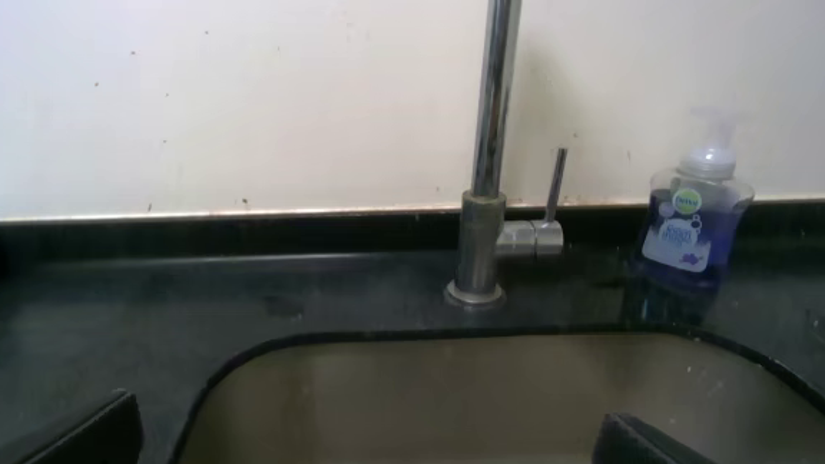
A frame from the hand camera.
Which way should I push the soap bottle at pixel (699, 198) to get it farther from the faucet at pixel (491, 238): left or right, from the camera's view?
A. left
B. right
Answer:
B
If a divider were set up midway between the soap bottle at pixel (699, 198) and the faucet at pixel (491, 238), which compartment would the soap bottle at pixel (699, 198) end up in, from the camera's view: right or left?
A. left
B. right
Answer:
B
